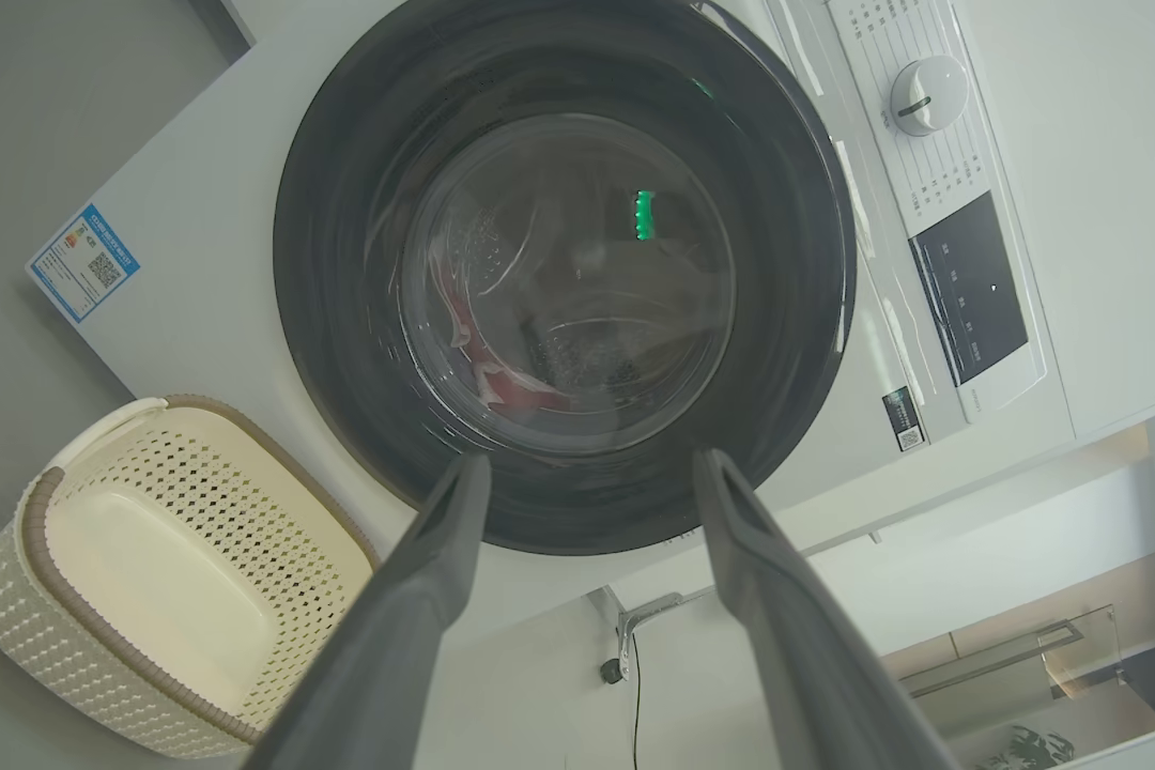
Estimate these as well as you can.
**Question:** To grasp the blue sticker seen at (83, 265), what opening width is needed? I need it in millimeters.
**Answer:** roughly 61 millimeters

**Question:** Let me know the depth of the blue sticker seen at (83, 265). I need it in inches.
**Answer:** Around 16.5 inches.

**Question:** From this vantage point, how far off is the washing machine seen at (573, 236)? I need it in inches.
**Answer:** Maybe 17.2 inches.

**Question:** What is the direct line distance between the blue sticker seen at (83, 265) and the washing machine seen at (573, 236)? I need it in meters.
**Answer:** About 0.417 meters.

